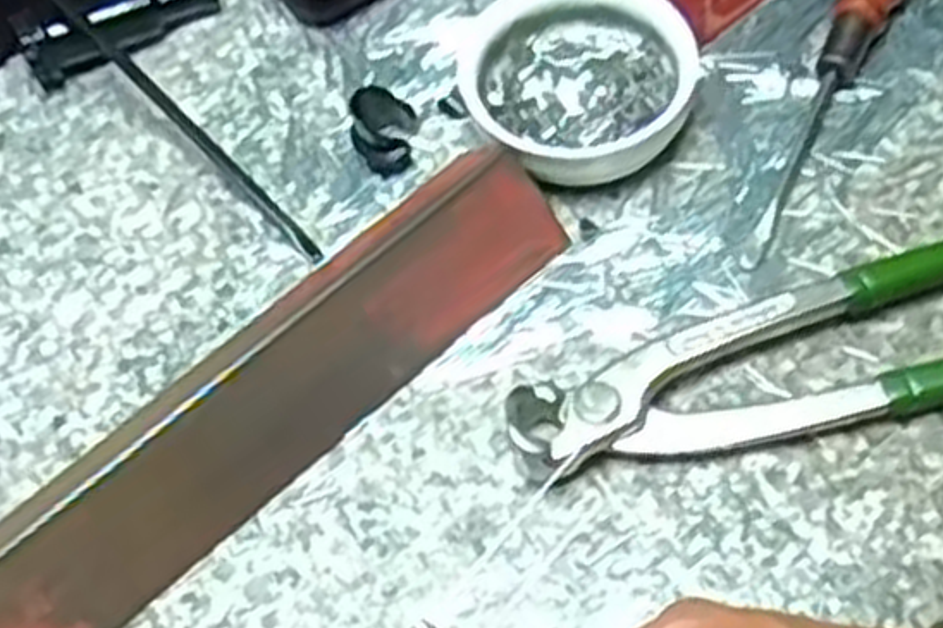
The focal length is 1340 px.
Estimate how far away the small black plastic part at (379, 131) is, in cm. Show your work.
Edges: (383, 87), (383, 178)
True size ~ 2.8 cm
Size in the image = 178 - 87 = 91 px
Depth = focal length * true size / size in the image = 1340 * 2.8 / 91 = 41.2 cm
